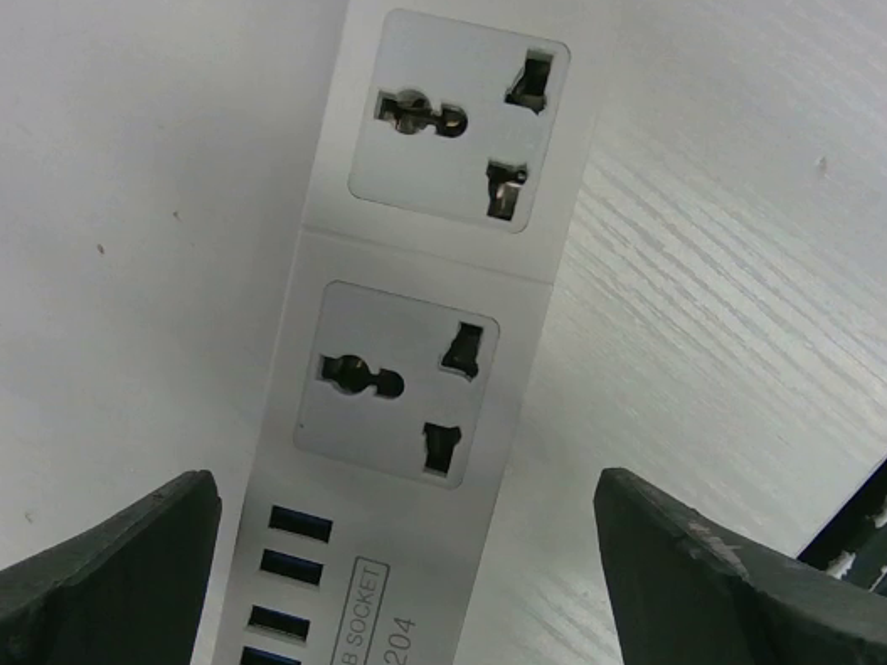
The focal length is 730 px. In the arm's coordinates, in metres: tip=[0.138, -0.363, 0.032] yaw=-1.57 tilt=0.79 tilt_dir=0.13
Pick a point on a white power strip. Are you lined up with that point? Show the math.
White power strip: pixel (470, 68)
Going straight down, the gripper lands at: (405, 485)
Error right in the image ≈ 0.014 m
Error up in the image ≈ 0.078 m
Image right, in the arm's axes = (cos(yaw), sin(yaw)) = (cos(-1.57), sin(-1.57)) = (0.001, -1.000)
Image up, in the arm's axes = (-sin(yaw), cos(yaw)) = (1.000, 0.001)
Move = error right · image right + error up · image up = 0.014 · (0.001, -1.000) + 0.078 · (1.000, 0.001) = (0.078, -0.014) m
Goal = tip + move = (0.138, -0.363) + (0.078, -0.014) = (0.216, -0.377) m
Distance to move = √(0.078² + (-0.014)²) = 0.079 m
Lined up (within 0.02 m)? 0.079 ≥ 0.02, so no
